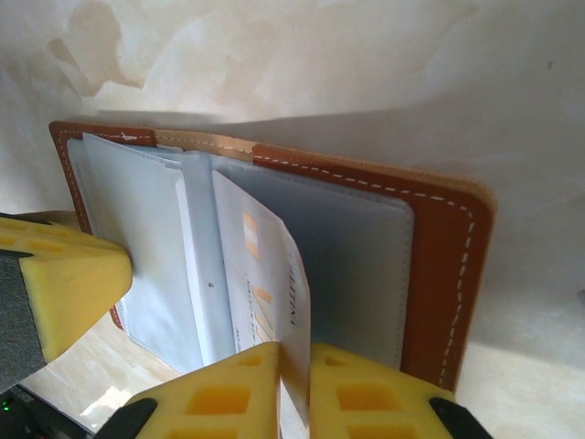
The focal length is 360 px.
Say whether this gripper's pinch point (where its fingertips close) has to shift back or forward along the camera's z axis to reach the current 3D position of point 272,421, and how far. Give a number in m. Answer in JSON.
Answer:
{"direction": "back", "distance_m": 0.030}

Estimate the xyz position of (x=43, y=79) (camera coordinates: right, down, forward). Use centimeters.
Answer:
(-9.6, -5.6, 13.7)

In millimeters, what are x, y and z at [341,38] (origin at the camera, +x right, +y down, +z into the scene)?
(11, -41, 79)

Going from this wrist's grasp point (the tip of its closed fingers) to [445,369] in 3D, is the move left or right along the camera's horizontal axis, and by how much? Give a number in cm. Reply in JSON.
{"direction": "right", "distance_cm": 4.0}

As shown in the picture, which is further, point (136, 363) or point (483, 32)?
point (136, 363)

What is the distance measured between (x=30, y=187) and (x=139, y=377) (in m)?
0.119

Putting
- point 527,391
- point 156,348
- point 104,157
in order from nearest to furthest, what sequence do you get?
point 527,391 < point 104,157 < point 156,348

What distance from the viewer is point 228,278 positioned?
0.119 meters

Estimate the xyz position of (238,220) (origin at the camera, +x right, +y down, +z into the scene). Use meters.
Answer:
(-0.015, -0.001, 0.102)

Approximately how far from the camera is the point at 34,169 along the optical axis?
0.169 meters

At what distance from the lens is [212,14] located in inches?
3.60

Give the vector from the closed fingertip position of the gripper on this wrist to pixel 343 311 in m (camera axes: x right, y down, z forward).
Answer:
(0.013, -0.011, 0.006)

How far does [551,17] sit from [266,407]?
0.083 metres

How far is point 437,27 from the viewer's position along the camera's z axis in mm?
69

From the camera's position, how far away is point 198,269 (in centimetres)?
11.8

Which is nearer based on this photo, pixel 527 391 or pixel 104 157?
pixel 527 391

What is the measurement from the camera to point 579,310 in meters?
0.078

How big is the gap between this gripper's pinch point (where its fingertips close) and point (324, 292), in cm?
1.9

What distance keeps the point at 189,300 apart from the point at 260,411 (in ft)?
0.241

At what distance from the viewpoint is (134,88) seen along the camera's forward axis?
0.116 meters

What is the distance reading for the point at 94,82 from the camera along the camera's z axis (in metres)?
0.124

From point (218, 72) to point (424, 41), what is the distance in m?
0.054

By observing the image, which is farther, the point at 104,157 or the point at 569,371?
the point at 104,157

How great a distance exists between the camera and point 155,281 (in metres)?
0.135

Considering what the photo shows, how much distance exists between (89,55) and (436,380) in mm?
147

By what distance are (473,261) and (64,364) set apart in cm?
29.9

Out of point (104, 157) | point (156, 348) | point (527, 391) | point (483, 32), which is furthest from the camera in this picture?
point (156, 348)
